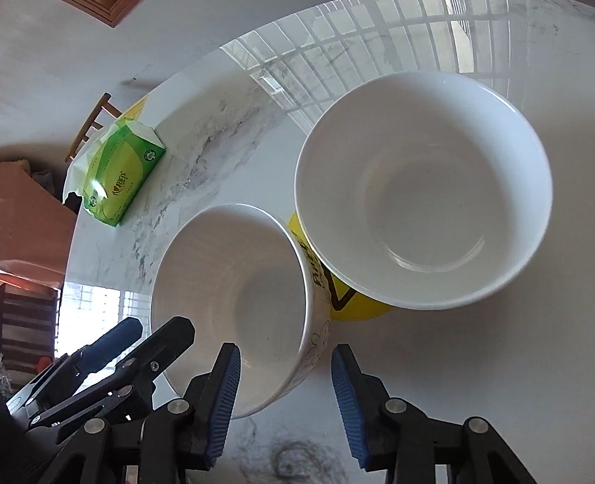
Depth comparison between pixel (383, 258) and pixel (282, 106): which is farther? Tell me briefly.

Pixel (282, 106) is further.

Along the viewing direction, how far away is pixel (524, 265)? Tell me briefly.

I'd say 7.6 cm.

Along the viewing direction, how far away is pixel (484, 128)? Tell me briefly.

Maybe 11.1 cm.

